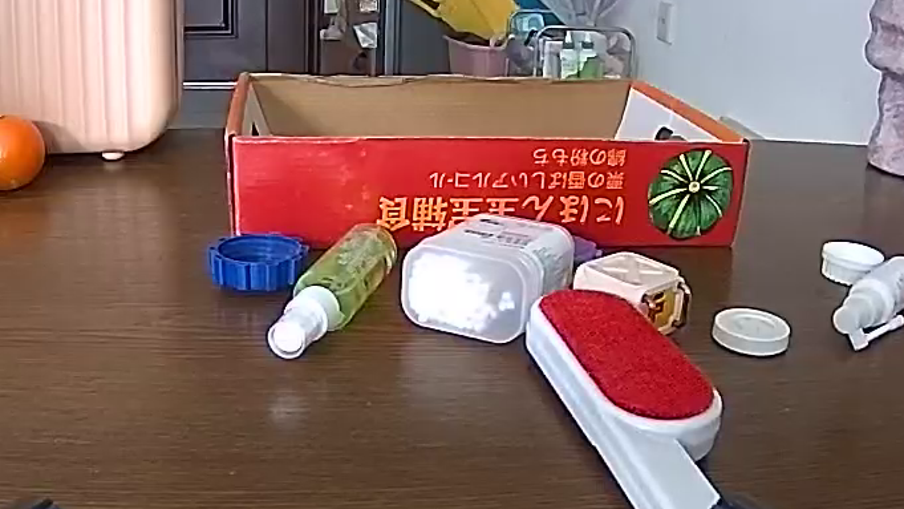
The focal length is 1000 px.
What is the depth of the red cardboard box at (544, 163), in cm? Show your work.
True size ~ 32.2 cm
Edge pixels: (227, 159), (746, 166)
Size in pixels = sqrt((746 - 227)**2 + (166 - 159)**2) = 519 px
Distance = focal length * true size / size in pixels = 1000 * 32.2 / 519 = 62.0 cm
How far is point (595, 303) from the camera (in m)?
0.453
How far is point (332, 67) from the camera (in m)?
4.656
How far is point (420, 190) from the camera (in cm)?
58.5
